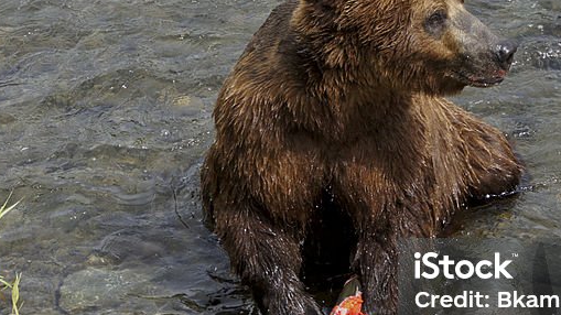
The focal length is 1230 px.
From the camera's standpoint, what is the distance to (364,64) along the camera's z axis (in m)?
5.31

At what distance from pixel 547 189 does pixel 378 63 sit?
2.02 metres

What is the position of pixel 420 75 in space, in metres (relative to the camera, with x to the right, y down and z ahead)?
(0.61, -0.36, 5.33)

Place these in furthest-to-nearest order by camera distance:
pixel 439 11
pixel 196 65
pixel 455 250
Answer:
1. pixel 196 65
2. pixel 455 250
3. pixel 439 11

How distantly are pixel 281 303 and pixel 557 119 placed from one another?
8.84 feet

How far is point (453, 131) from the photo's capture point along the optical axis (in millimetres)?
6548

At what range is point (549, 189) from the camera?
271 inches

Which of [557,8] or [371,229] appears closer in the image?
[371,229]

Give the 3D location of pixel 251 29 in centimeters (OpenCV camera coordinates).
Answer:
(-19, -86, 823)

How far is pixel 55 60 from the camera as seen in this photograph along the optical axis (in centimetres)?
800

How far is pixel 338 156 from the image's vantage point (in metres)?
5.53

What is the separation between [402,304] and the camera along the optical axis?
5.72m

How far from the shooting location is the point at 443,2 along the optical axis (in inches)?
210

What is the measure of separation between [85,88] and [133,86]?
0.30 metres

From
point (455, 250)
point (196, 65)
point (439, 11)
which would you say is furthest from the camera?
point (196, 65)

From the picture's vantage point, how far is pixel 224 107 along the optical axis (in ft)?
18.3

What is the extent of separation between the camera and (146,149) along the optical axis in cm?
722

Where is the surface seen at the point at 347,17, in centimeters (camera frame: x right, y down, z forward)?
(29, -60, 525)

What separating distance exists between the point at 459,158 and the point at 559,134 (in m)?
1.05

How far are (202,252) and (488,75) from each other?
6.12 feet

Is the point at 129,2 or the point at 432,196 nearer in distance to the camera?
the point at 432,196

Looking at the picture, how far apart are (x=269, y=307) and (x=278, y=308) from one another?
0.05m
